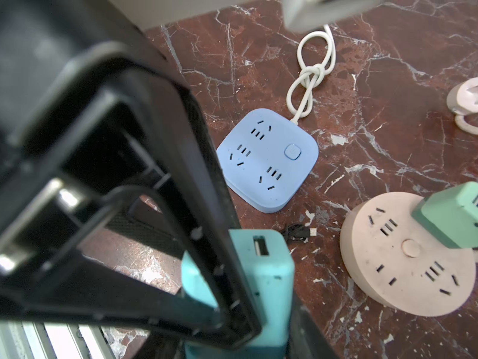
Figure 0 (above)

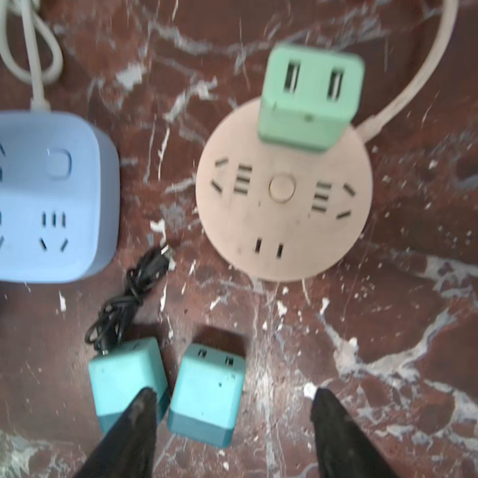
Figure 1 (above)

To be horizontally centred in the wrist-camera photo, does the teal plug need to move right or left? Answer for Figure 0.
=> left
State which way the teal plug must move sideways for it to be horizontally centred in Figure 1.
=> left
